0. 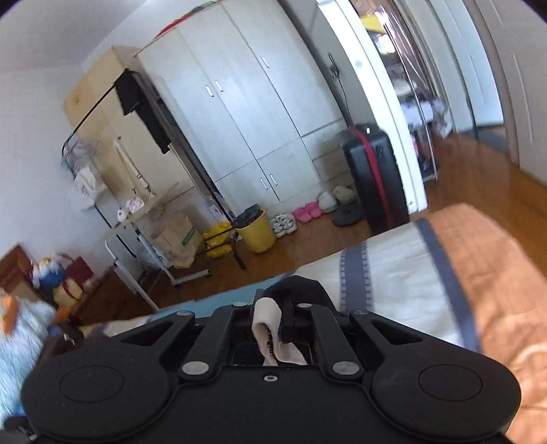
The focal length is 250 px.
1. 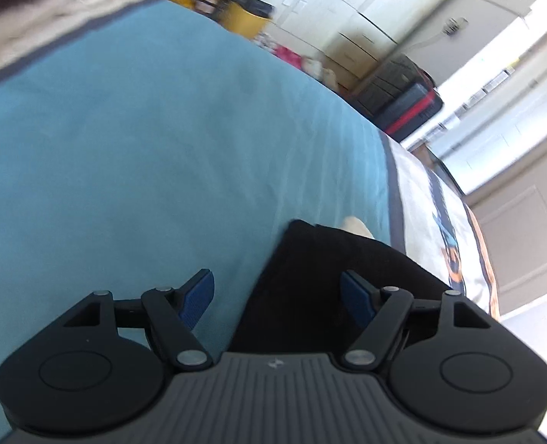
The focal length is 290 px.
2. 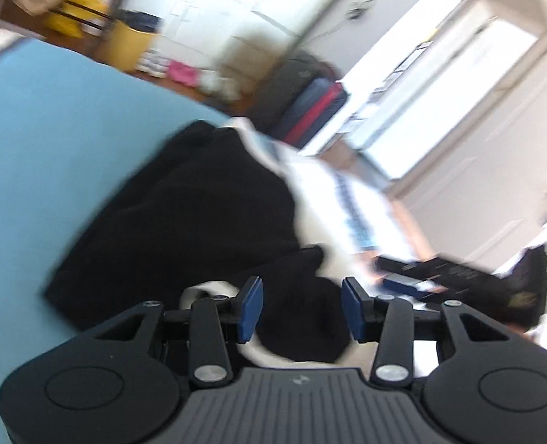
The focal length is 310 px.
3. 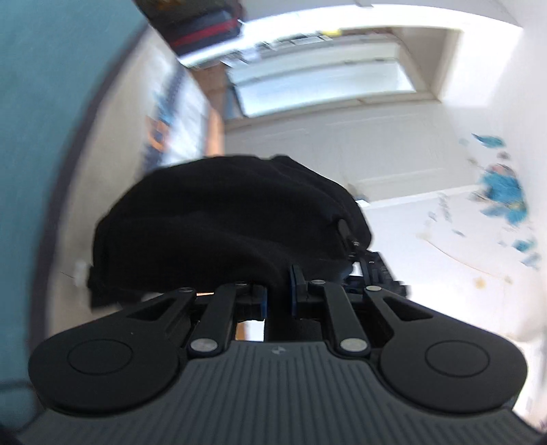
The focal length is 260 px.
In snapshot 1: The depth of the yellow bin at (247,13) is 1.05 metres.
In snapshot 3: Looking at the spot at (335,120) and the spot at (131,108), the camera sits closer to the spot at (131,108).
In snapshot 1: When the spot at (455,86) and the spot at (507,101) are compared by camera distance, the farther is the spot at (507,101).
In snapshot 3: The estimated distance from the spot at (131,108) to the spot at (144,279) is 0.38 metres.
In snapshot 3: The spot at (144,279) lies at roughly 0.13 metres from the camera.
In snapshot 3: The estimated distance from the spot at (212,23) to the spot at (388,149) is 1.42 metres.
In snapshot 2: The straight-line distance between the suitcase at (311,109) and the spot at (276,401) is 1.23 metres.
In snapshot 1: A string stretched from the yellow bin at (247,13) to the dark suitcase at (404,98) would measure 0.79 metres.
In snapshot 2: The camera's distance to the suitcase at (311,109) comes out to 1.17 metres.
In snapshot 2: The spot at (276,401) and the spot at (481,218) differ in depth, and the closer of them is the spot at (276,401).
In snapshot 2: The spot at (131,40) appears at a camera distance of 1.06 metres.
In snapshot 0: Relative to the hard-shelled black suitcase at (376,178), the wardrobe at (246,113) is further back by 0.60 metres.
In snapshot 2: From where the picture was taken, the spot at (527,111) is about 1.28 metres away.
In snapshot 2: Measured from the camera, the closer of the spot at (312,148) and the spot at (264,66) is the spot at (312,148).
